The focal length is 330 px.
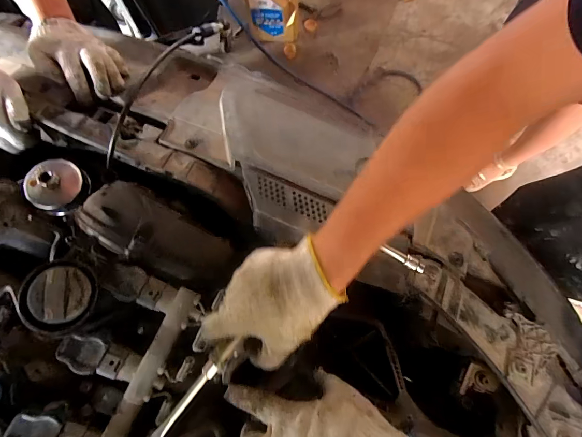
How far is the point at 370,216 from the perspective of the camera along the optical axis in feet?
0.907

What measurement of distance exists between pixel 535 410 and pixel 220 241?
0.428m

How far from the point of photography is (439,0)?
4.965 feet

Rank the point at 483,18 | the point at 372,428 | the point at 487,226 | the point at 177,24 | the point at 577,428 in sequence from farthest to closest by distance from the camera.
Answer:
the point at 483,18 > the point at 177,24 > the point at 487,226 > the point at 577,428 > the point at 372,428

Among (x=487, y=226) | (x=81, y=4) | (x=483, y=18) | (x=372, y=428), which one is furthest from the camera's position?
(x=483, y=18)

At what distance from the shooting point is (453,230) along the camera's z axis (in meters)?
0.454

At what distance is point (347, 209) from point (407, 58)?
1.358 meters

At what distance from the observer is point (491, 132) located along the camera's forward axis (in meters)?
0.266

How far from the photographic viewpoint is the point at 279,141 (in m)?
0.497

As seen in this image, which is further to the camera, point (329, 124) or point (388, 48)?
point (388, 48)

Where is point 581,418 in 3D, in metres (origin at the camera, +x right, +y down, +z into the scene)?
(0.330, 0.227, 0.370)

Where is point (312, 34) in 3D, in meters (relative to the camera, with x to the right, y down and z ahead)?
(0.097, -0.826, 1.465)

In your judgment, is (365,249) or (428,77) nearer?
(365,249)

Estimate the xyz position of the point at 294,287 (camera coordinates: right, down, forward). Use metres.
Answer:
(0.003, 0.062, 0.291)

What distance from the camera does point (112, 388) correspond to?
0.383m

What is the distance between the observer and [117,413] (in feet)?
1.209

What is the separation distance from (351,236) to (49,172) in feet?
1.432

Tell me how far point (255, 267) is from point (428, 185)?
0.582 feet

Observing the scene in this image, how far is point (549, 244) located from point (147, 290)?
61.2 centimetres

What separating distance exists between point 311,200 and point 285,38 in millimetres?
1216

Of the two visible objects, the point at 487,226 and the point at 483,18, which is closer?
the point at 487,226

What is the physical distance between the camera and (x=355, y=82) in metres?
1.343

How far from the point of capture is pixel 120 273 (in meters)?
0.399
